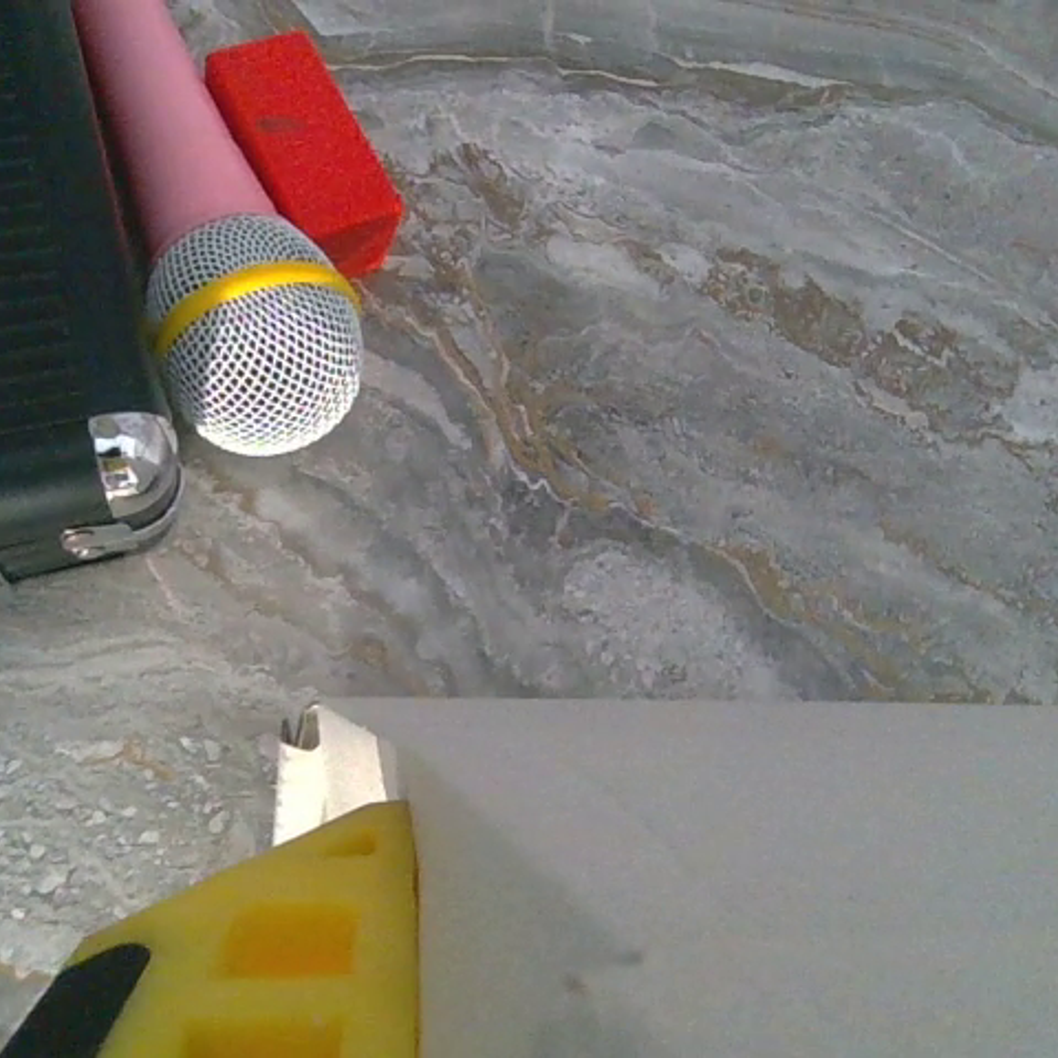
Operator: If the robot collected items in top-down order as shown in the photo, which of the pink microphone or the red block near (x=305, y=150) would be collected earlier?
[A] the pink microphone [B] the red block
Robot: B
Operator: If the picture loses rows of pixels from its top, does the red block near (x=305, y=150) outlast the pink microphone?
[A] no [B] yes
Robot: A
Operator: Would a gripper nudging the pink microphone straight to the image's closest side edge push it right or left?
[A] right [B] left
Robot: B
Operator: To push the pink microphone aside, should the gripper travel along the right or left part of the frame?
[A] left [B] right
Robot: A
